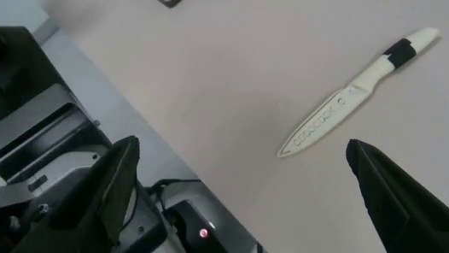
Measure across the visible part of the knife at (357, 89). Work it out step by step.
True size: about 21.6 cm
Edges: (279, 157), (428, 28)
Size in the image = sqrt((428 - 279)^2 + (157 - 28)^2) = 197 px
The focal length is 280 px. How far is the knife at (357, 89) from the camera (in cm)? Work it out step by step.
Distance from the camera = focal length * true size / size in the image = 280 * 21.6 / 197 = 30.7 cm
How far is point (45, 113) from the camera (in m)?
0.419
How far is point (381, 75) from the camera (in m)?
0.299
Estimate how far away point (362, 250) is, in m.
0.260
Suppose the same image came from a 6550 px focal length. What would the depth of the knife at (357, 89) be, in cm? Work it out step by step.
Distance from the camera = focal length * true size / size in the image = 6550 * 21.6 / 197 = 718.2 cm
